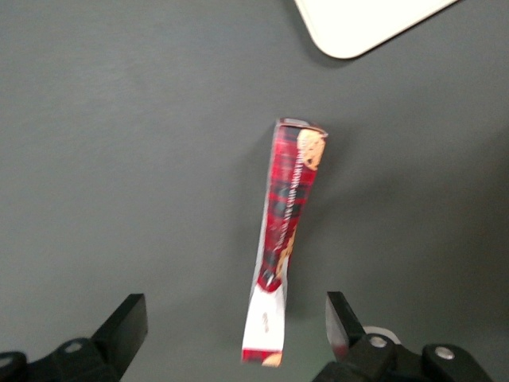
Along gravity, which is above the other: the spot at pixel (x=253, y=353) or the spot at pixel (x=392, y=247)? The spot at pixel (x=253, y=353).
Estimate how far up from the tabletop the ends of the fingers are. 18cm.
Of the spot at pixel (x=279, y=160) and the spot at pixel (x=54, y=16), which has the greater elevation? The spot at pixel (x=279, y=160).
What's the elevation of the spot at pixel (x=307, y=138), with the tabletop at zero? 9cm.
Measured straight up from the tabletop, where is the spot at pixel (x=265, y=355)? 8cm.
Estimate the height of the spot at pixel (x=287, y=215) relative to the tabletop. 9cm.
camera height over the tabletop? 32cm.
